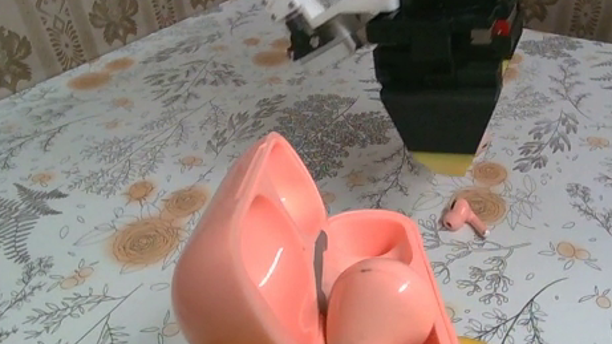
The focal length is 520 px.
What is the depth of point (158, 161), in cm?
40.1
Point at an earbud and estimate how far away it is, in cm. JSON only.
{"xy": [380, 312], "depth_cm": 6.7}
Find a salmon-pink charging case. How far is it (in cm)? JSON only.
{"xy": [247, 286], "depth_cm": 5.5}
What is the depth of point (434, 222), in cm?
34.5
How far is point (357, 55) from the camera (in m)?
0.564
